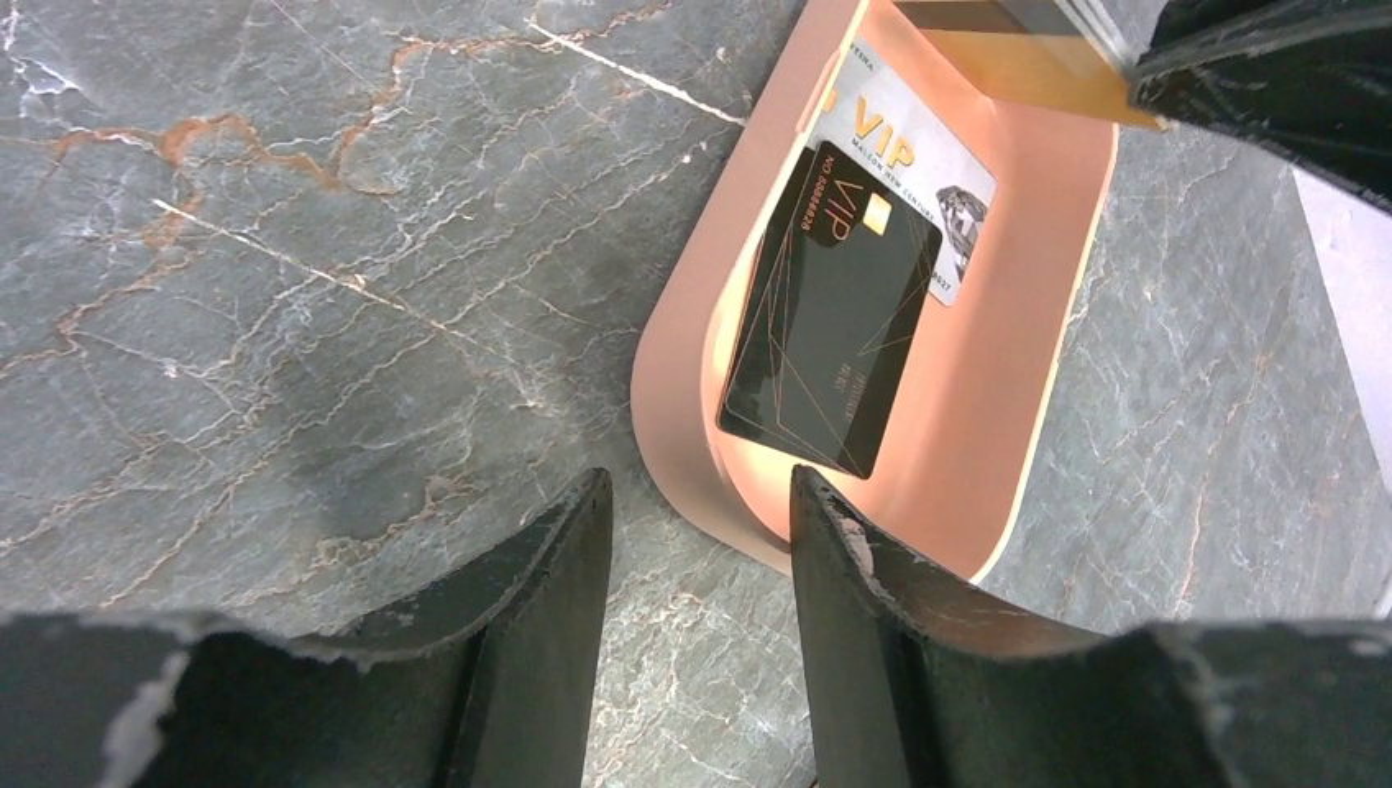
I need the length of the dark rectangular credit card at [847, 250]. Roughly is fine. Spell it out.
Nine centimetres.
